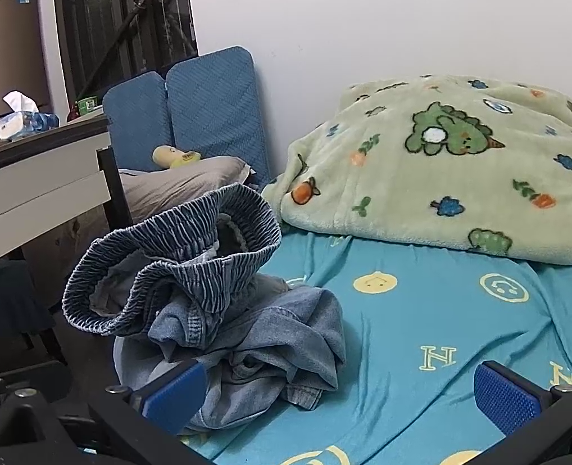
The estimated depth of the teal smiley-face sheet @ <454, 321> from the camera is 463 mm.
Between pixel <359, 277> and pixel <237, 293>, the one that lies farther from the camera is pixel <359, 277>.
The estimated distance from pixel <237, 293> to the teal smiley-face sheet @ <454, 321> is 259 mm.
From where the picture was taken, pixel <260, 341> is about 364 mm away.
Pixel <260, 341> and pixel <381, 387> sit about 130 mm from each other.
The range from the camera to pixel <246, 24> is 1335 mm.
